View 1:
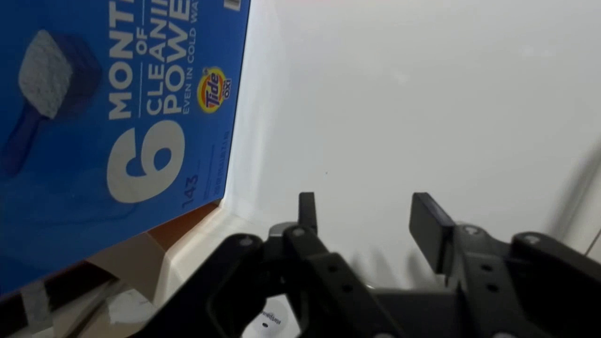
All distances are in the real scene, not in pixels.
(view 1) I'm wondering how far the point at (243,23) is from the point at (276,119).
4.2 inches
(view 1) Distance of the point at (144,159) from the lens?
12.0 inches
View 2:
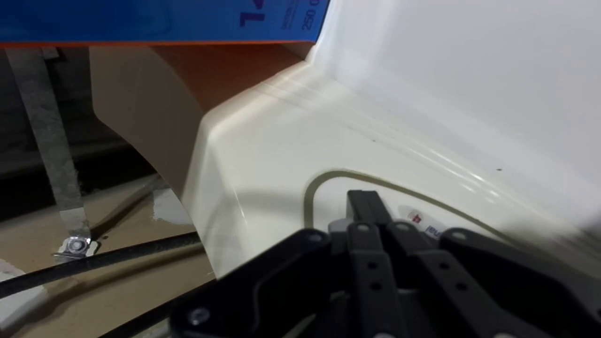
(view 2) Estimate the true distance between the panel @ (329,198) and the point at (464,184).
3.1 inches
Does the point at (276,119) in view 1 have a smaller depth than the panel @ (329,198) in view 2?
no
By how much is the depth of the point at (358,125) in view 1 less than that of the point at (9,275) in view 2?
5.6 inches
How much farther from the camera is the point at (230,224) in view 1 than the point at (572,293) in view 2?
13.4 inches
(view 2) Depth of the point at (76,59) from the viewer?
17.7 inches
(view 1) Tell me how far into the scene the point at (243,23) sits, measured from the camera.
14.5 inches
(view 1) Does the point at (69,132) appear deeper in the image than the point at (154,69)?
no
